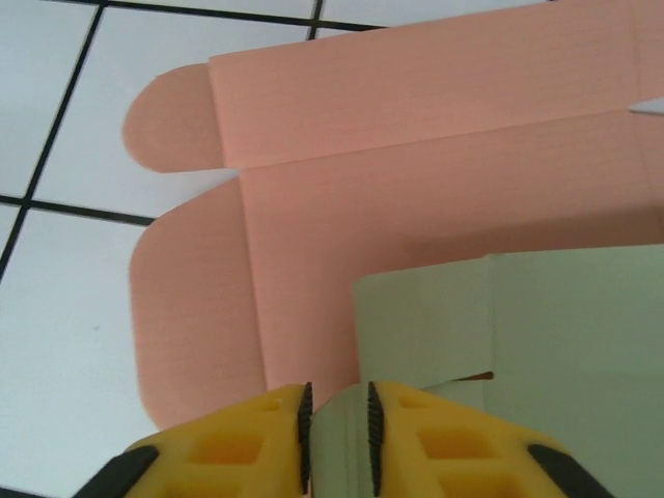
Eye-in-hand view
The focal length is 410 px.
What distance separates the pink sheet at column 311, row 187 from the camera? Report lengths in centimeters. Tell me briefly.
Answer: 15.7 centimetres.
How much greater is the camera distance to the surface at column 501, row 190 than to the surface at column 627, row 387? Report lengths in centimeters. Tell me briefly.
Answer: by 3.8 centimetres
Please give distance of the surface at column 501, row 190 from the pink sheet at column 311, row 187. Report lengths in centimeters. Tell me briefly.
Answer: Roughly 7.0 centimetres in a straight line.
